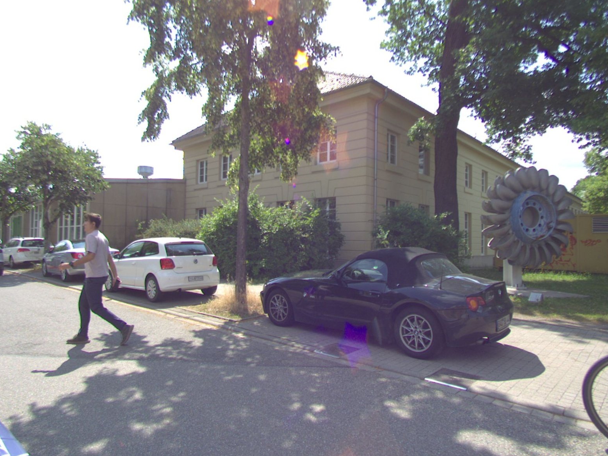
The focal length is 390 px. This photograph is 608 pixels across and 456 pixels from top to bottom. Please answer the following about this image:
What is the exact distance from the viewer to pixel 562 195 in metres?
9.78

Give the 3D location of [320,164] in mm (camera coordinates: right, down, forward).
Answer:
(792, -2926, 18550)

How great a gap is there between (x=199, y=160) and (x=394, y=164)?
42.2 feet

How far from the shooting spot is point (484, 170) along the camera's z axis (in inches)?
1104

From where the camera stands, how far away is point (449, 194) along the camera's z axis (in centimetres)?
1700

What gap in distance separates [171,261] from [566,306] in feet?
27.7

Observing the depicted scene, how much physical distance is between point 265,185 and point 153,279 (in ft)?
41.3

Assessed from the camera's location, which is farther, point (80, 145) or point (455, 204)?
point (80, 145)

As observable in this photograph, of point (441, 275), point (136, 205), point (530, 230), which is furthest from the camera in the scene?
point (136, 205)

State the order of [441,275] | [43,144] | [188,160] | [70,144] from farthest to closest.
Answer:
[188,160], [70,144], [43,144], [441,275]

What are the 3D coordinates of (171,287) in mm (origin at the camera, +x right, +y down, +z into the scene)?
(-2944, 1279, 8546)

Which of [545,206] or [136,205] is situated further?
[136,205]

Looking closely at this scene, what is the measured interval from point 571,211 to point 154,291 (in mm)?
10349

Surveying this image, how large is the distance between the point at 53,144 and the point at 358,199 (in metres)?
12.9

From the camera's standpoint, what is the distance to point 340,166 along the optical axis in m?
17.4

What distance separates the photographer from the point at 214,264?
960 centimetres

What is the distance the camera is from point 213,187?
24.1 meters

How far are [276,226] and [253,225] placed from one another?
868 mm

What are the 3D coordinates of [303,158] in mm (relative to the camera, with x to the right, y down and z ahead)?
(-10, -1654, 9568)

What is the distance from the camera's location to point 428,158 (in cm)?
2131

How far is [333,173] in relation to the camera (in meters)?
17.7

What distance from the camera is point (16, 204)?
23879mm

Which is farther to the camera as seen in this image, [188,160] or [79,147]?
[188,160]
